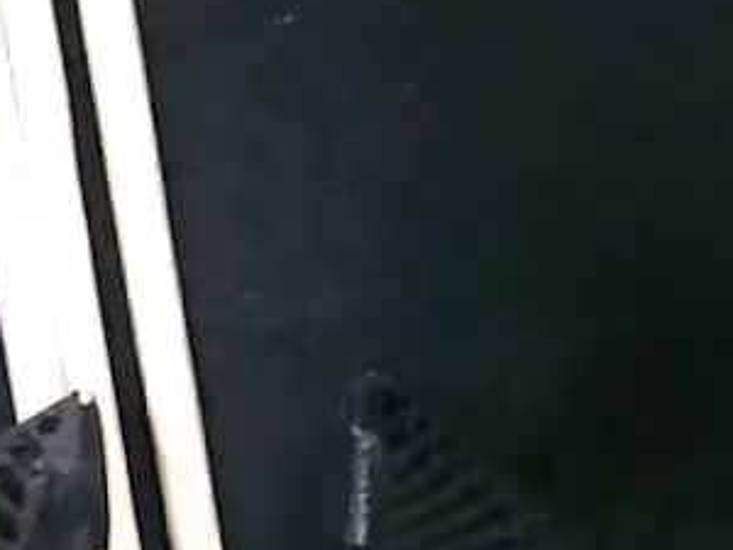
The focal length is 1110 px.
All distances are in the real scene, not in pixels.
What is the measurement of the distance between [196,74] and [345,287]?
3.1cm

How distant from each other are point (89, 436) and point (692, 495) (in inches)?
3.13

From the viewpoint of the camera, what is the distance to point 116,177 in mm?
121

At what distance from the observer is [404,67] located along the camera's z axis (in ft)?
0.432

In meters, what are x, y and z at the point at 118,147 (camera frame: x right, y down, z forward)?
(-0.027, -0.014, 0.121)

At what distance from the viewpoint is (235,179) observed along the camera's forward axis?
12.7 cm

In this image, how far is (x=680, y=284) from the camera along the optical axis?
0.481 feet

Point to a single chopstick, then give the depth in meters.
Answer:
[147, 275], 0.124 meters

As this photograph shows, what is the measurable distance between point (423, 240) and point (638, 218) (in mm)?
28

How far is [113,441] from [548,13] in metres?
0.072

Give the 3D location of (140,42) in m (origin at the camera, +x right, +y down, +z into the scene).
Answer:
(-0.025, -0.026, 0.121)

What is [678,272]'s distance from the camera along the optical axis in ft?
0.479

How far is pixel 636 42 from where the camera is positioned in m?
0.140

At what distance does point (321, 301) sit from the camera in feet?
0.433

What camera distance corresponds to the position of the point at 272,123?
0.127 meters
